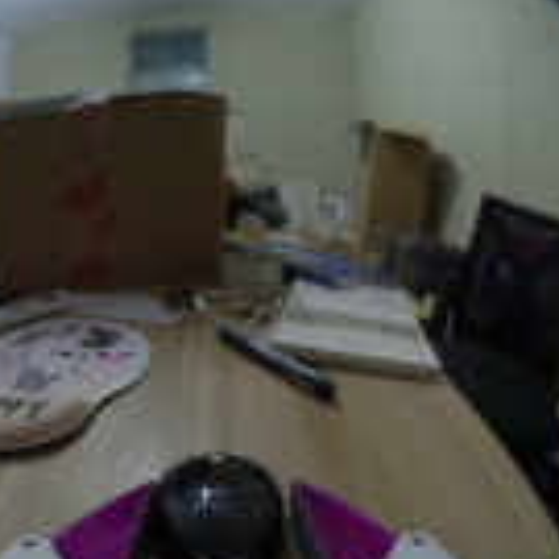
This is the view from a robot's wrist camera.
Prompt: What distance is the spot at pixel 184,217 from the camera at in millimetres? Number only.
Response: 552

Prompt: The spot at pixel 60,80 — depth in millimetres? Number only.
Response: 3168

Prompt: the depth at the spot at pixel 519,337 in millimetres? Number only.
Response: 998

Prompt: Depth order question: does the spot at pixel 358,399 come after the spot at pixel 105,498 going away from the camera?
Response: Yes

